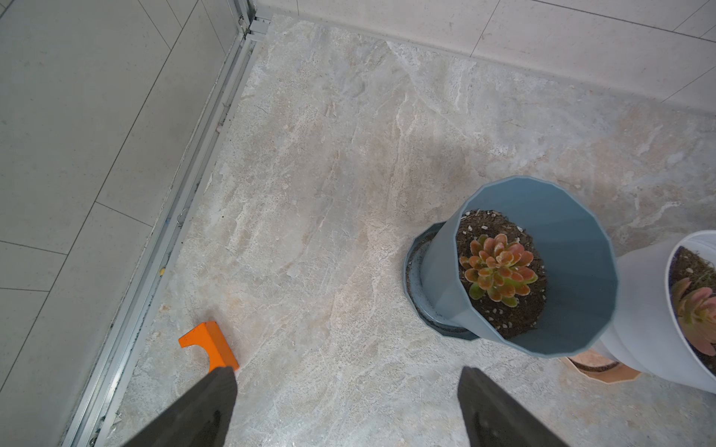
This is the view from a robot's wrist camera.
- Work out how far left or right the blue-grey pot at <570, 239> is from the claw. Reply in plain English.
- The sideways correction needed to align the end effector with the blue-grey pot is 8 inches to the right.
- Which is closest to the pincers, the orange block or the succulent at <498, 272>? Reply in plain English.
- Of the orange block and the succulent at <498, 272>, the one closer to the gripper's fingertips is the succulent.
- remaining TCP advance to the blue-grey pot? Reply in plain English.
- The remaining forward travel before the fingers are even with the blue-grey pot is 6 inches.
